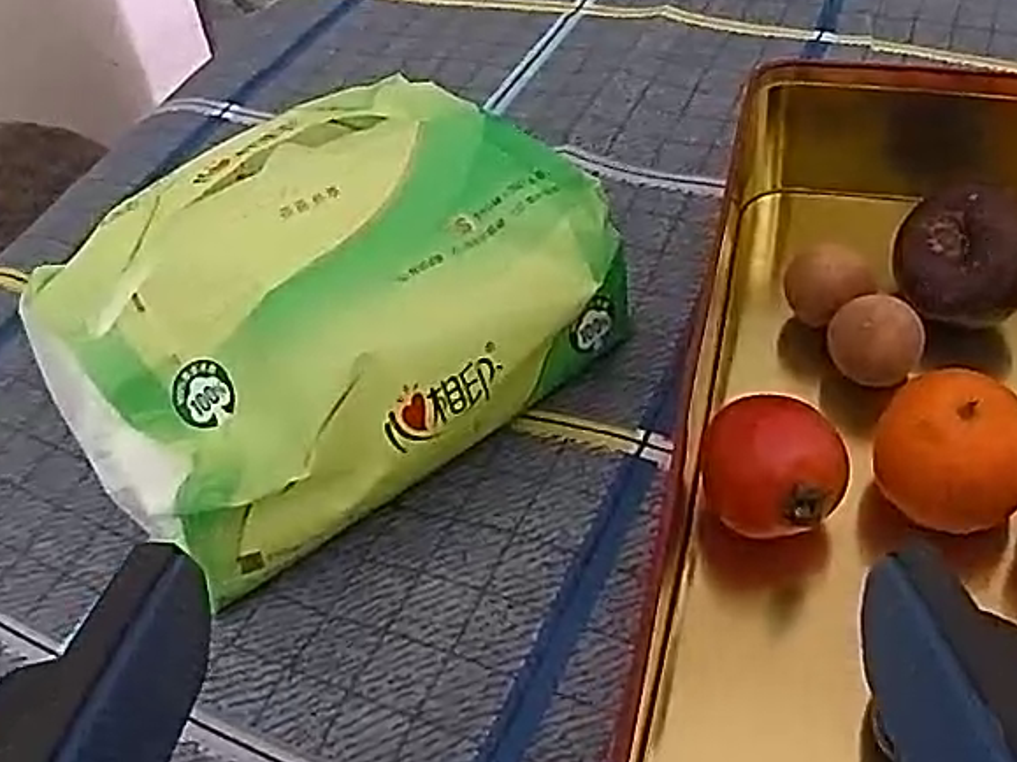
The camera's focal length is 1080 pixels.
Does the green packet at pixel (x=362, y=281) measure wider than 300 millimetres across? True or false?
false
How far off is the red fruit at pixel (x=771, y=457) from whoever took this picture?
223 millimetres
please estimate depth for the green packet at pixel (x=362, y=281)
242 millimetres
